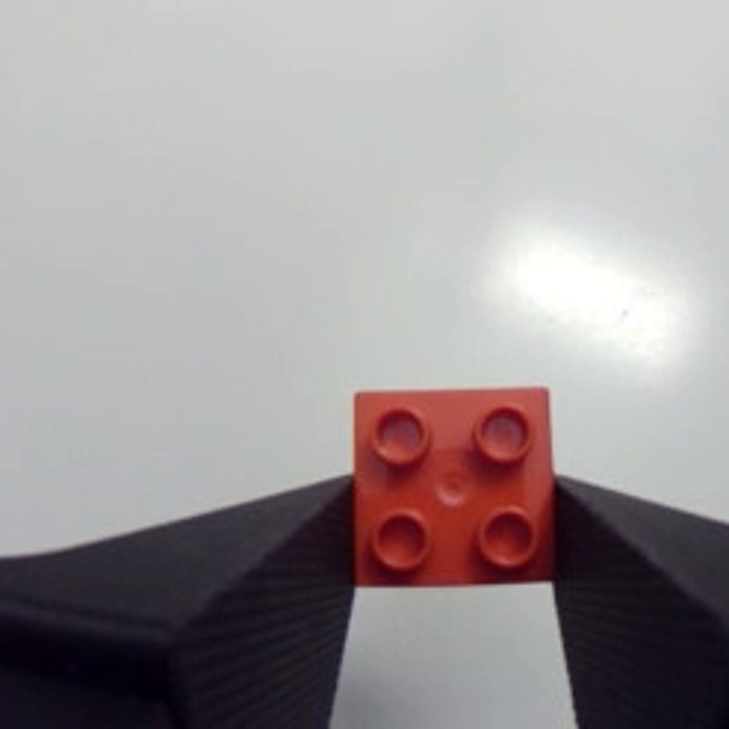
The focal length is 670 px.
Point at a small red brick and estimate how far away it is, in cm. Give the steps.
Pixel: (455, 482)
Edges: (453, 391), (453, 585)
Size in pixels = 585 - 391 = 194 px
Actual size: about 3.0 cm
Depth = focal length * actual size / size in pixels = 670 * 3.0 / 194 = 10.4 cm
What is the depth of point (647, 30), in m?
0.30
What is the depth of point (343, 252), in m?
0.24
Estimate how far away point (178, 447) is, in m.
0.20
